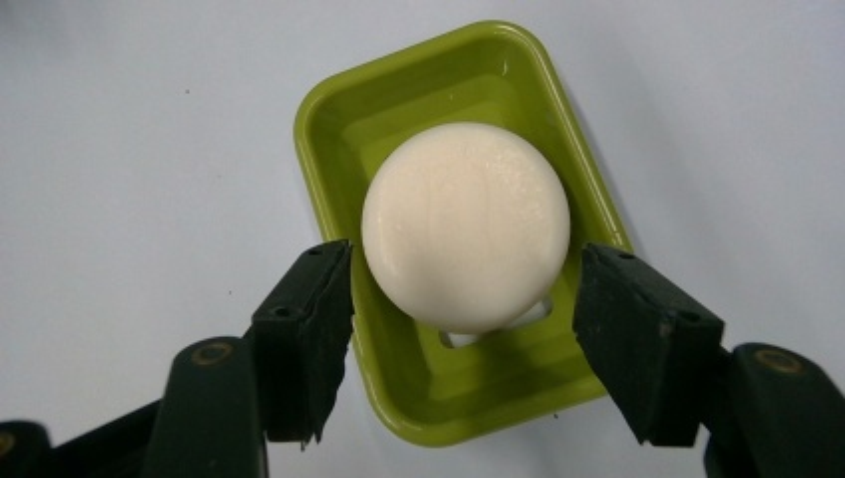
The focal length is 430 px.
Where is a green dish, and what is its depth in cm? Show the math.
Location: (449, 393)
Edge pixels: (413, 47), (530, 419)
Size in pixels = √((530 − 413)² + (419 − 47)²) = 390 px
True size ≈ 12.8 cm
Distance from the camera = focal length × true size ÷ size in pixels = 430 × 12.8 ÷ 390 = 14.1 cm
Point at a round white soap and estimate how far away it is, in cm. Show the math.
Location: (465, 224)
Edge pixels: (466, 124), (466, 333)
Size in pixels = 333 − 124 = 209 px
True size ≈ 6.3 cm
Distance from the camera = focal length × true size ÷ size in pixels = 430 × 6.3 ÷ 209 = 13.0 cm
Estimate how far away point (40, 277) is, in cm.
19.5
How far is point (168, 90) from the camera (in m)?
0.203
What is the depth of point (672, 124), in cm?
17.2
